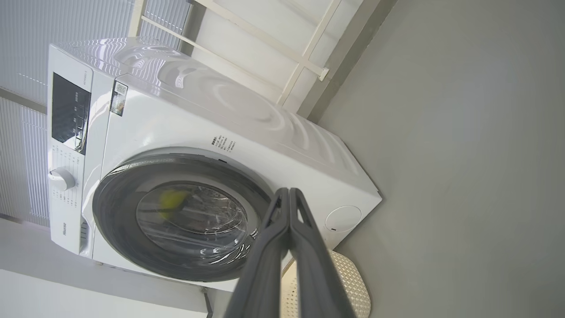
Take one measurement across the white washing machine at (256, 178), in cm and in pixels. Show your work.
Physical size ~ 75.8 cm
Endpoints: (49, 136), (376, 203)
Apparent size = sqrt((376 - 49)**2 + (203 - 136)**2) = 334 px
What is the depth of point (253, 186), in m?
0.45
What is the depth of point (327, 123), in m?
1.07
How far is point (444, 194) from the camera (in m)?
0.45
